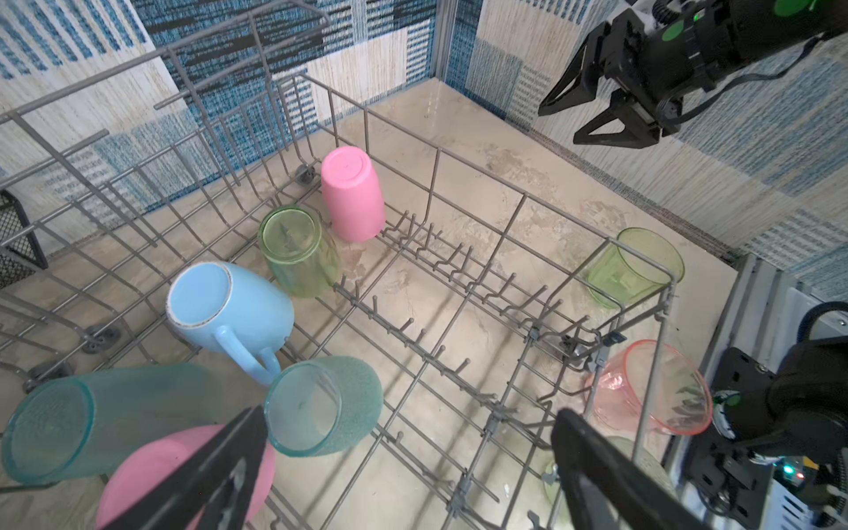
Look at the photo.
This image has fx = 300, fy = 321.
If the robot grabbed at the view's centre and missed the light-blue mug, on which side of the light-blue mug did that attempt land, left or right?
right
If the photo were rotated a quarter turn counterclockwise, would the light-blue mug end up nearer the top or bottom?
bottom
